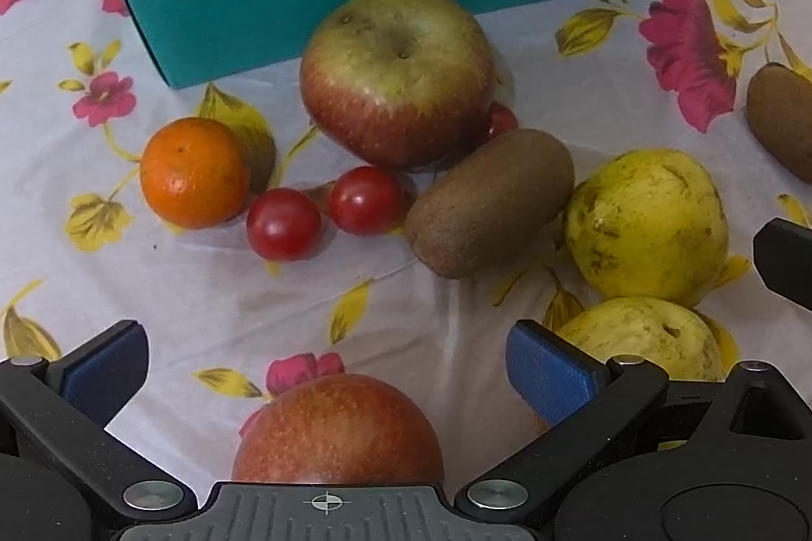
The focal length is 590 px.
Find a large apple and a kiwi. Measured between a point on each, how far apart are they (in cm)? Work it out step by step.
Large apple: pixel (398, 72), depth ≈ 18.5 cm
Kiwi: pixel (480, 213), depth ≈ 18.2 cm
Gap across the image ≈ 5.2 cm
Depth gap = 18.5 − 18.2 = 0.3 cm
Straight-line distance = √(gap across the image² + depth gap²) = √(5.2² + 0.3²) = 5.2 cm
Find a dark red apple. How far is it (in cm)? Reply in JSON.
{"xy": [338, 428], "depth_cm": 14.3}
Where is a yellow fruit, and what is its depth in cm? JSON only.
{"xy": [645, 224], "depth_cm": 16.2}
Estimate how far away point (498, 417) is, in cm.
19.0
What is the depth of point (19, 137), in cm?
24.5
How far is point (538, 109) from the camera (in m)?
0.239
